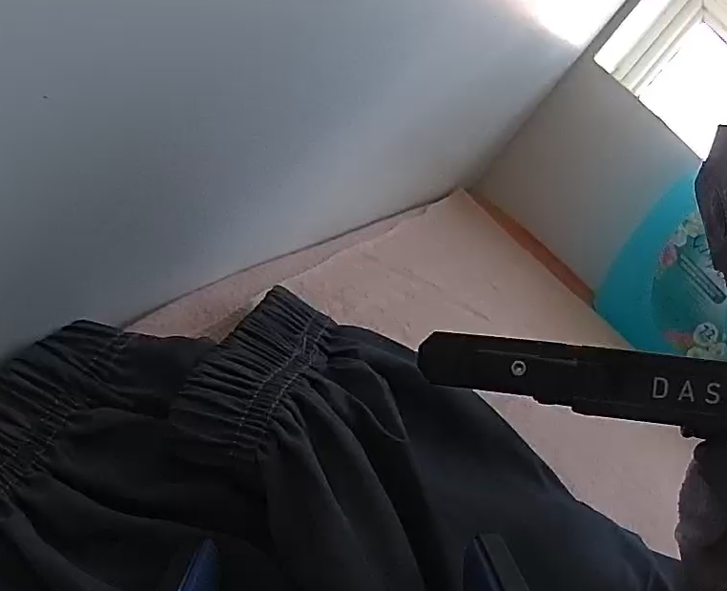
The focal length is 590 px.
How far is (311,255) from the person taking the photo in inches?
12.11

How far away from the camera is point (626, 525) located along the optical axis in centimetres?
28.5

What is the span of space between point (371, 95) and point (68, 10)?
0.529ft

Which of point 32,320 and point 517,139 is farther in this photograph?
point 517,139

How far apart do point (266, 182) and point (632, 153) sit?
1.552ft

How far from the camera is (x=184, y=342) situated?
166 mm

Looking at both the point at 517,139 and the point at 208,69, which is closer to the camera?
the point at 208,69

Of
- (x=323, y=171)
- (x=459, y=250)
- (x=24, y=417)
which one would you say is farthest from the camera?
(x=459, y=250)

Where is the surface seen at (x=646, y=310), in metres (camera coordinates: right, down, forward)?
(0.272, 0.006, 0.521)

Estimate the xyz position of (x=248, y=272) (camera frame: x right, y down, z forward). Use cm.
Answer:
(-5.2, -1.1, 26.5)

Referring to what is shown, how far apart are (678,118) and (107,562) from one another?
143.5 cm

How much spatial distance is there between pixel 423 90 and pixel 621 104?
0.37 meters

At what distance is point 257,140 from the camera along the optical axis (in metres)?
0.19

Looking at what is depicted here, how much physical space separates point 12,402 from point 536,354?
0.15 metres

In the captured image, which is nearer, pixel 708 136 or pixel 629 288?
pixel 629 288

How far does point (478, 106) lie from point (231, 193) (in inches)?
9.70

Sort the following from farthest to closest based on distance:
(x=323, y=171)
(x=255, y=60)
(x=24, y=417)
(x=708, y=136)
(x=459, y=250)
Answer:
1. (x=708, y=136)
2. (x=459, y=250)
3. (x=323, y=171)
4. (x=255, y=60)
5. (x=24, y=417)

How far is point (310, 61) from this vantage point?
17.7 cm

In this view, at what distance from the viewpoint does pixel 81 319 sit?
169 mm

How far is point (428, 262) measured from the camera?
381 millimetres

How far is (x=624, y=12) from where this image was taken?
514 millimetres

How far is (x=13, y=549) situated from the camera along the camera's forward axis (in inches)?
3.92

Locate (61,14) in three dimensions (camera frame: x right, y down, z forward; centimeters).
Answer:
(-5.2, -5.3, 8.7)
